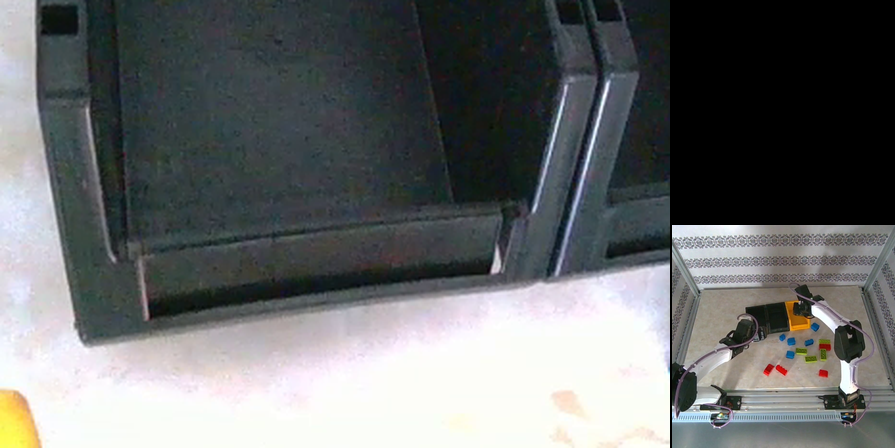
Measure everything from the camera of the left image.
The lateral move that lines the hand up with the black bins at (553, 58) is 3.3 cm right.
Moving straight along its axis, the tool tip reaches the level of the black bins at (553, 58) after 10.1 cm.
